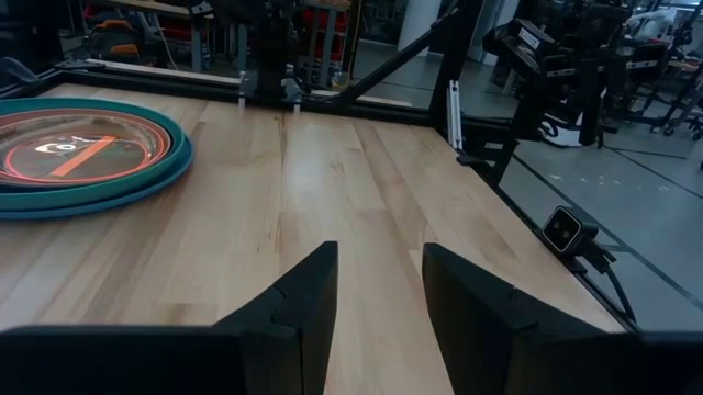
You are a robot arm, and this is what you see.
Query: Forward gap along the gripper's pointing direction between gripper tips and the green plate at (23, 198), in centimetres? Use a full sentence.
Result: Ignoring sideways offset, the green plate at (23, 198) is ahead of the fingertips along the tool axis by 18.5 cm.
Query: Measure the sideways offset of the green plate at (23, 198) from the jaws. Give it in centimetres. Use a full sentence.
Result: Measured left/right from the fingertips, the green plate at (23, 198) sits 29.2 cm to the left.
